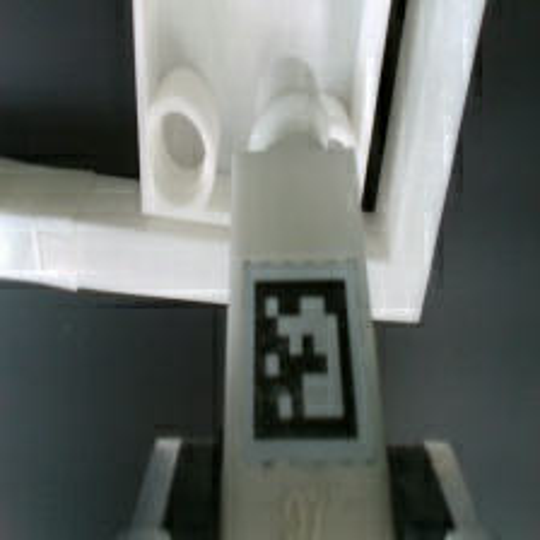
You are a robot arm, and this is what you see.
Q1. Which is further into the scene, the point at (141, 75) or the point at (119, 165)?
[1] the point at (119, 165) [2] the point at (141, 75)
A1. 1

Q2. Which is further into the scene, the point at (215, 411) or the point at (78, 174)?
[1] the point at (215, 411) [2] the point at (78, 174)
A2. 1

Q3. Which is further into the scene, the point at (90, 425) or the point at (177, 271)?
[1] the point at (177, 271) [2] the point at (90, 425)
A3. 2

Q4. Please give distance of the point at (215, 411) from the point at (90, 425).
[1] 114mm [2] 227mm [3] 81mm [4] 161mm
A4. 3

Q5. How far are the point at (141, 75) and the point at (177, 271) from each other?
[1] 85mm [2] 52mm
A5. 2

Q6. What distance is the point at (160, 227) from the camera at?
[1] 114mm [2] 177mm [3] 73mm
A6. 2

